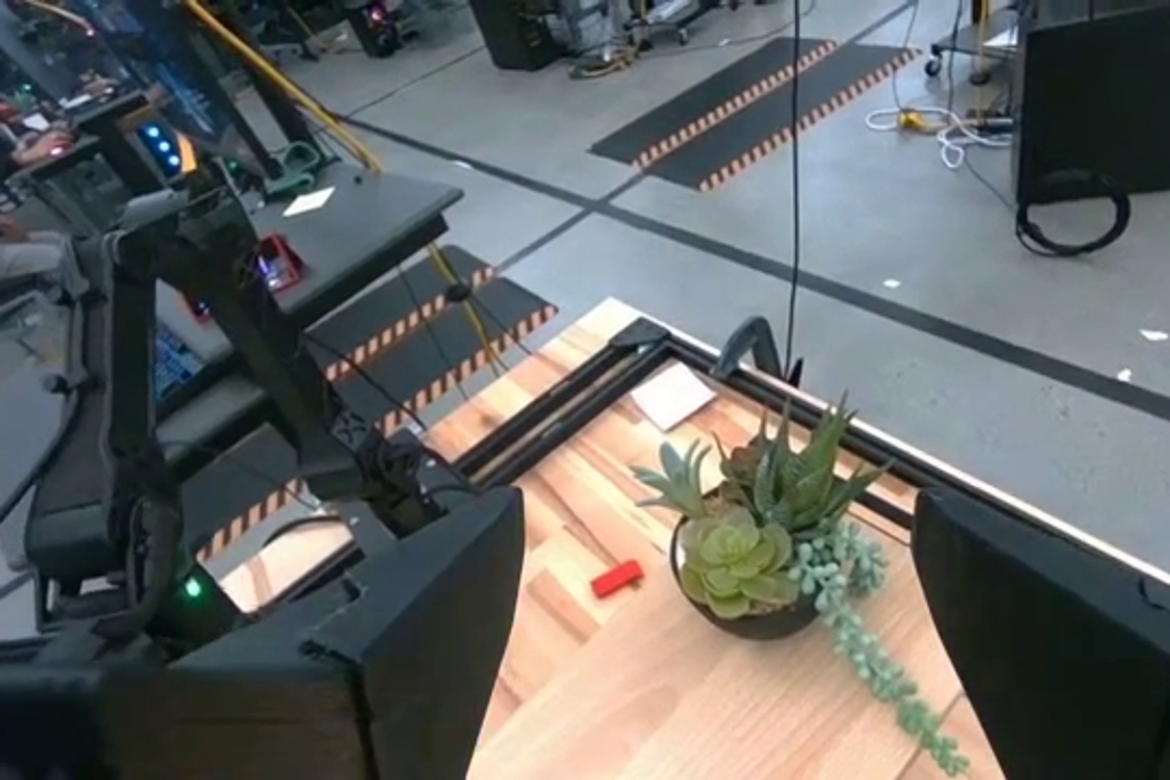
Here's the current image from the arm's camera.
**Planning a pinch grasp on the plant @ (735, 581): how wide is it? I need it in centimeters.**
6.3

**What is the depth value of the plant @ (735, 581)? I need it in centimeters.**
38.8

